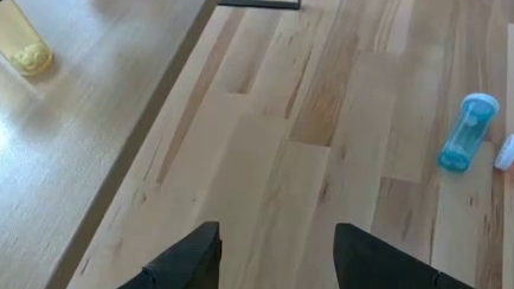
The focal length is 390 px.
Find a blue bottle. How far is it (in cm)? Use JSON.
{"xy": [461, 148], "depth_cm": 29.0}
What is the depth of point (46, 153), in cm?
18.4
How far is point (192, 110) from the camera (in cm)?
37.9
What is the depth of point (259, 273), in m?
0.287
